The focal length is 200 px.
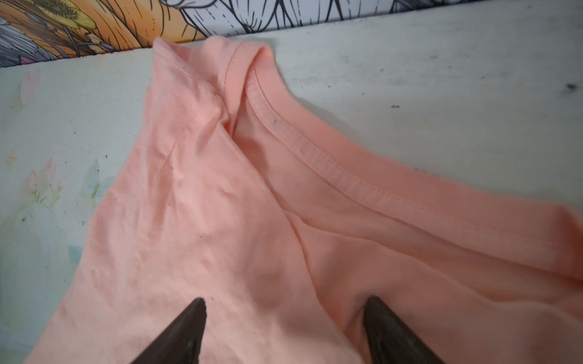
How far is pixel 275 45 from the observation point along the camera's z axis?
140mm

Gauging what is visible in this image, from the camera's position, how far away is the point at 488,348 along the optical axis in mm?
82

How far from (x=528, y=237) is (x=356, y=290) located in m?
0.071

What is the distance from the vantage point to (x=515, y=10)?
96 millimetres

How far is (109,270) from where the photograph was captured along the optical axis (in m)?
0.158

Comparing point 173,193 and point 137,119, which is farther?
point 137,119

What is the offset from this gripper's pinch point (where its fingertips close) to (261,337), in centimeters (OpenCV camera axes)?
(-1.2, 1.9, 1.1)

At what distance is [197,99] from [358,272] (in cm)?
14.4

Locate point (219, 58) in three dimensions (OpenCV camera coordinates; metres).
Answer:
(-0.048, -0.091, 0.147)

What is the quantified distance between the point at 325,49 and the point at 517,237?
130 mm

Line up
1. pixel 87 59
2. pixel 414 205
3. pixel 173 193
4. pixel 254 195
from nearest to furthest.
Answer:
pixel 414 205 → pixel 254 195 → pixel 173 193 → pixel 87 59

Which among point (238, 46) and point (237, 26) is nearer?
point (238, 46)

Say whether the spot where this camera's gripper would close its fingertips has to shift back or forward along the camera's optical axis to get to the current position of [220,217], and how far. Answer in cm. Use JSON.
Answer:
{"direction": "forward", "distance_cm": 2.9}

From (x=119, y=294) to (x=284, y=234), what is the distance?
135mm

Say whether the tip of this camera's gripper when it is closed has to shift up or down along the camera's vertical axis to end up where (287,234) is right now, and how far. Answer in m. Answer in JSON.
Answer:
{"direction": "up", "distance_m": 0.029}

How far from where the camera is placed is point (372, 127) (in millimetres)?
110

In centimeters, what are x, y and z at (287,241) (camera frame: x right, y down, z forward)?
(0.1, 2.5, 11.3)

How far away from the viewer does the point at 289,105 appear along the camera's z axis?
12.9cm

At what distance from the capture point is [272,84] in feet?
0.444

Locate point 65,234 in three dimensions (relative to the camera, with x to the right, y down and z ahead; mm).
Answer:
(-214, 37, 198)

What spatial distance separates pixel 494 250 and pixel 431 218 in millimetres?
25

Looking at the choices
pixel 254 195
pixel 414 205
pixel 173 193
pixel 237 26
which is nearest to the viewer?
pixel 414 205

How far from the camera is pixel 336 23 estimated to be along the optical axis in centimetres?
12.7

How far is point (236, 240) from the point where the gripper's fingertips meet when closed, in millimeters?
43

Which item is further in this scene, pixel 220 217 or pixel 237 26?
pixel 237 26

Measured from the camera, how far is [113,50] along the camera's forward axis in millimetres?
238

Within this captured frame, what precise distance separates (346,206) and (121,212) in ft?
0.571
